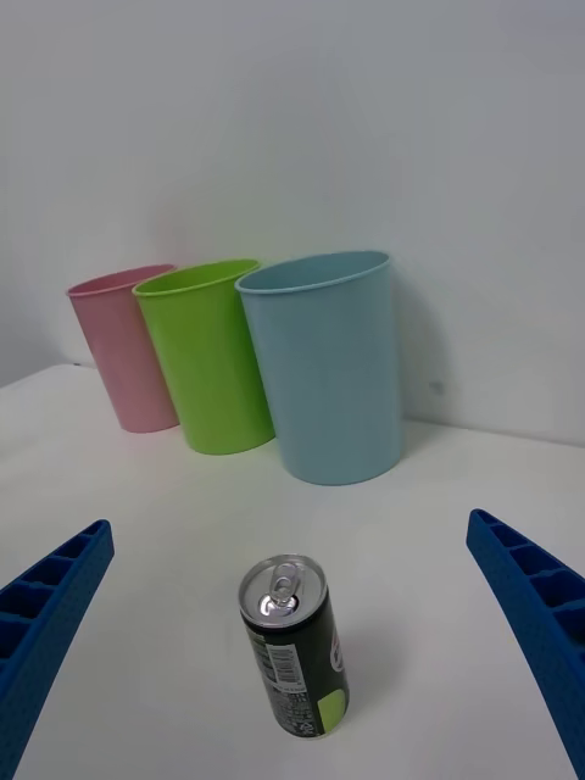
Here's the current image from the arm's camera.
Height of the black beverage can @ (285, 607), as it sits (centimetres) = 10.1
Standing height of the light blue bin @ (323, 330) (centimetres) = 22.0
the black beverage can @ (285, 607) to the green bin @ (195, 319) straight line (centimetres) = 35.9
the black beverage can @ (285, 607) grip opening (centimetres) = 4.9
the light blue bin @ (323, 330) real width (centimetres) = 14.1
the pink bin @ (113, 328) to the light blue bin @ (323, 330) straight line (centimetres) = 34.6
